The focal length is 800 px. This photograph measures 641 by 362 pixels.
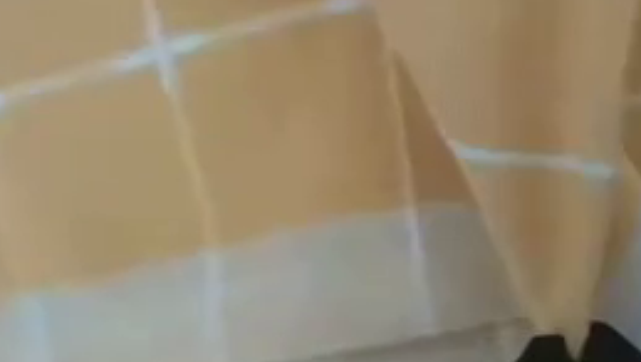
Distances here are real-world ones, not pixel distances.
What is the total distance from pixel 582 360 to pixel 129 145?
0.077 metres

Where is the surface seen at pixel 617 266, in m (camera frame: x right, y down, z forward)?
(0.042, 0.012, 0.109)

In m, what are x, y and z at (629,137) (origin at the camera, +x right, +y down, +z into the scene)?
(0.044, -0.006, 0.109)

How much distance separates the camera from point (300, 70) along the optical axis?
123 millimetres

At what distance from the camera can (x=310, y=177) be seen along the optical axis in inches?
4.93

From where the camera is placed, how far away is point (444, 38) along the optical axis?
0.115 metres

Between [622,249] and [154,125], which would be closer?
[622,249]

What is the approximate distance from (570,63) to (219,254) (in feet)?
0.201

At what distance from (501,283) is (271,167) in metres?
0.039

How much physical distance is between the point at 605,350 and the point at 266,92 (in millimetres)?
63

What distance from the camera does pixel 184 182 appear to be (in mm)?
131

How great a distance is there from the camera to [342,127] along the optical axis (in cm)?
12.3

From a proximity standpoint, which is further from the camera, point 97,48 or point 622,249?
point 97,48

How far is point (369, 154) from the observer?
0.399 feet

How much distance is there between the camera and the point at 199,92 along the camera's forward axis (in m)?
0.128

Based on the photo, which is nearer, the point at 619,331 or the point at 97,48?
the point at 619,331

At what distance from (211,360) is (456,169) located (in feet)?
0.165

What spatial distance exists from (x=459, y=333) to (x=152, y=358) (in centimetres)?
5.0

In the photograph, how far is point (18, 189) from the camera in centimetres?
13.8

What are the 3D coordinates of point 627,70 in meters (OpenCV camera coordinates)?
(0.043, -0.016, 0.107)

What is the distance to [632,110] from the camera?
0.355 ft
